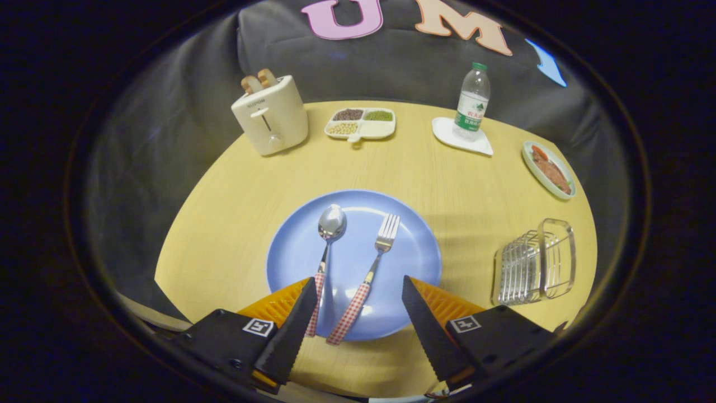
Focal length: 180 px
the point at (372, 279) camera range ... 204 mm.
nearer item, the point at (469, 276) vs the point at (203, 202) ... The point at (469, 276).
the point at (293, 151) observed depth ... 373 mm.
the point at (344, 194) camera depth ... 259 mm.
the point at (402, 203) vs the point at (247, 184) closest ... The point at (402, 203).
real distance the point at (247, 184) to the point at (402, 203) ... 313 mm.
